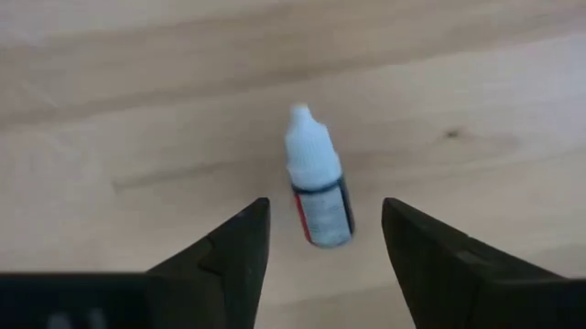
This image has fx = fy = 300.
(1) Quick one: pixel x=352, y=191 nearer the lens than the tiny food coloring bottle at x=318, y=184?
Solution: No
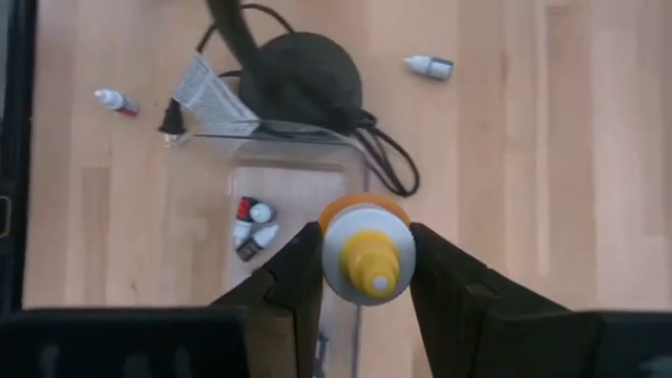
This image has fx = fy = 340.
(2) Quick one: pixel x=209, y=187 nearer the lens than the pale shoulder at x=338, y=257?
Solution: No
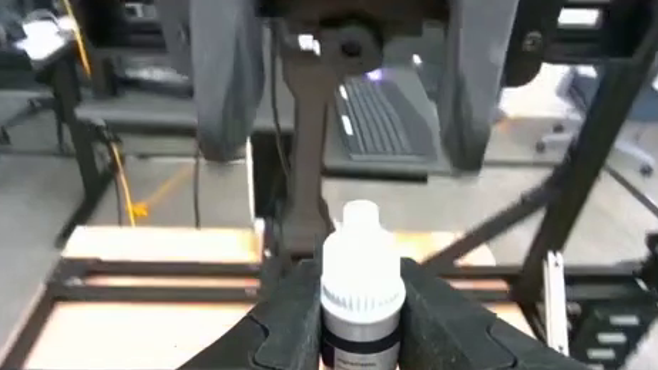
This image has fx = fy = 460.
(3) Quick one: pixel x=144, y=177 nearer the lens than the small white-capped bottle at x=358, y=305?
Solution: No
